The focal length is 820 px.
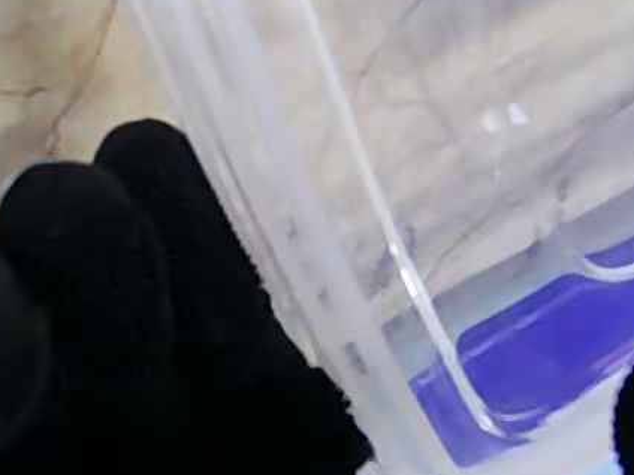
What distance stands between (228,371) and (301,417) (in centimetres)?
1.0

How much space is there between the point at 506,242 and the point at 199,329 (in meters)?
0.143

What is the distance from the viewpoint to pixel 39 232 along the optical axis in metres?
0.088

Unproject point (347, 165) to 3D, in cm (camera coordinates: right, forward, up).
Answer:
(0.6, 18.0, 1.6)

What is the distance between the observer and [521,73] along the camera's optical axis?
0.630 ft

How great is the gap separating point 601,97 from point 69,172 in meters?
0.156

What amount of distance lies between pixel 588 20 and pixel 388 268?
70mm

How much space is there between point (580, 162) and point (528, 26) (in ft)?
0.176

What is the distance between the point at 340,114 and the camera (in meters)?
0.171

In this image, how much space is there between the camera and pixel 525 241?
0.233 meters

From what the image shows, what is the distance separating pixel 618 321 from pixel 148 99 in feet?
0.592

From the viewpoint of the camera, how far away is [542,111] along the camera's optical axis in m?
0.205

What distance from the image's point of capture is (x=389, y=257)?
204 millimetres

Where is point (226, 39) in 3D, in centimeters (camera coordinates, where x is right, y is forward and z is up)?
(-1.6, 14.3, 3.4)

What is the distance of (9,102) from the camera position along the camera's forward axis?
0.413ft

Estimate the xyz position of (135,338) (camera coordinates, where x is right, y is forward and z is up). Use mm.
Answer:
(-21, 90, -11)

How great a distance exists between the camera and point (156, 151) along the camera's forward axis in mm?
110

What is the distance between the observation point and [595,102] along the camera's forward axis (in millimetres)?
213
